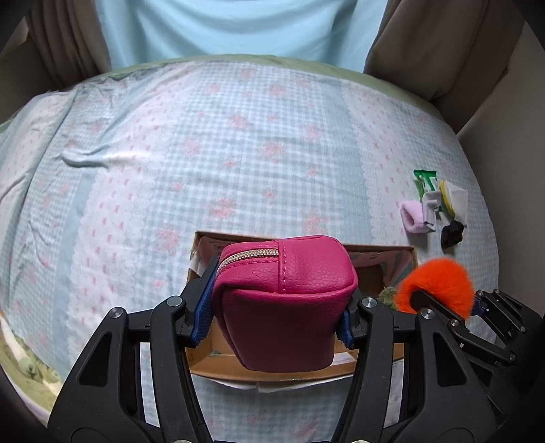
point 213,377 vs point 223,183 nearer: Point 213,377.
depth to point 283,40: 70.8 centimetres.
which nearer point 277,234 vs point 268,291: Point 268,291.
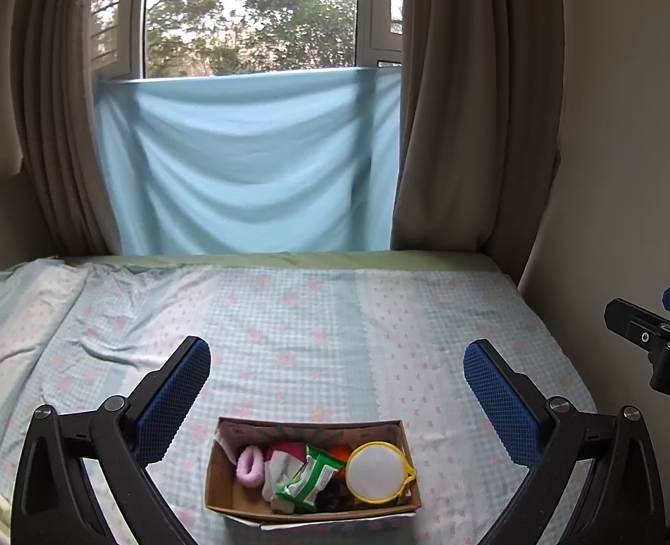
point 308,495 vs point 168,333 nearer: Point 308,495.
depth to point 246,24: 79.0 centimetres.
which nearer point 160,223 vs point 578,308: Point 578,308.
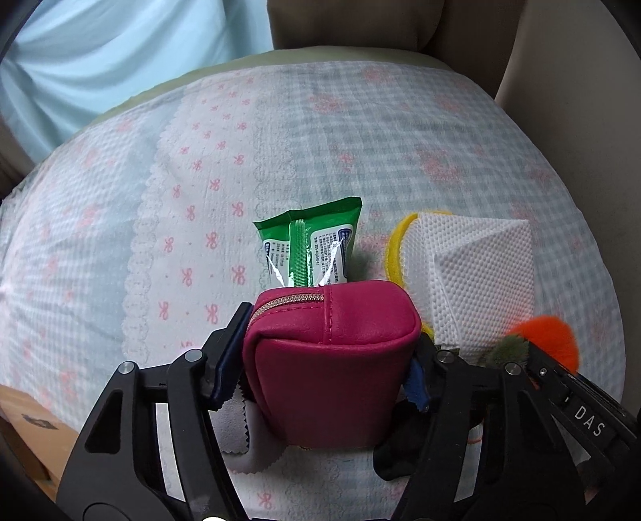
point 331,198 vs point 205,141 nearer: Point 331,198.
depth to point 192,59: 52.5 centimetres.
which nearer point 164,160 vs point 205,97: Point 164,160.
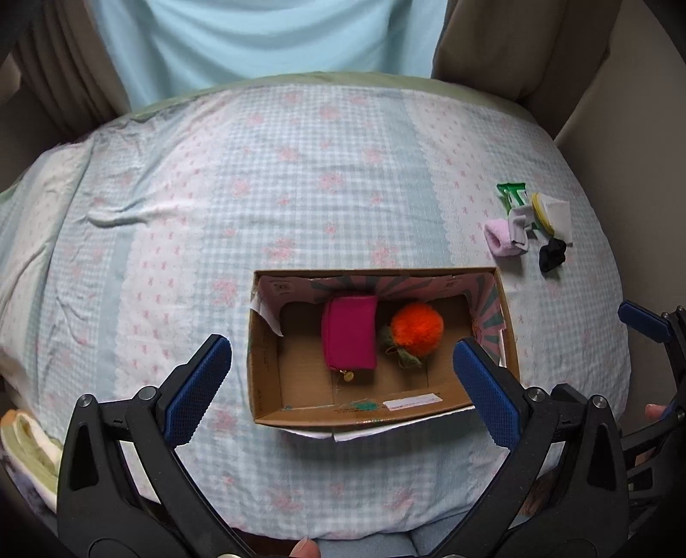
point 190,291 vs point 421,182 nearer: Point 190,291.
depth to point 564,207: 44.8 centimetres.
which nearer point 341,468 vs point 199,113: Point 341,468.
